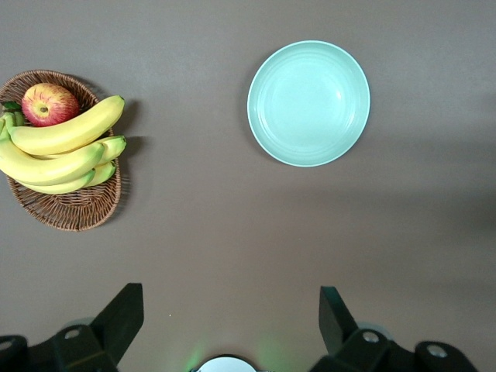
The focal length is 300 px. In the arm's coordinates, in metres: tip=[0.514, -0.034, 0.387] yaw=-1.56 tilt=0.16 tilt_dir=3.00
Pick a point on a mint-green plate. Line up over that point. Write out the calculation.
Mint-green plate: at (308, 96)
Going straight down, the gripper lands at: (250, 169)
Error right in the image ≈ 0.100 m
Error up in the image ≈ 0.125 m
Image right, in the arm's axes = (cos(yaw), sin(yaw)) = (cos(-1.56), sin(-1.56)) = (0.011, -1.000)
Image up, in the arm's axes = (-sin(yaw), cos(yaw)) = (1.000, 0.011)
Move = error right * image right + error up * image up = 0.100 * (0.011, -1.000) + 0.125 * (1.000, 0.011) = (0.126, -0.099) m
Goal = tip + move = (0.514, -0.034) + (0.126, -0.099) = (0.640, -0.133) m
Distance to move = sqrt(0.126^2 + (-0.099)^2) = 0.160 m
Lined up before moving (within 0.02 m)? 0.160 >= 0.02, so no
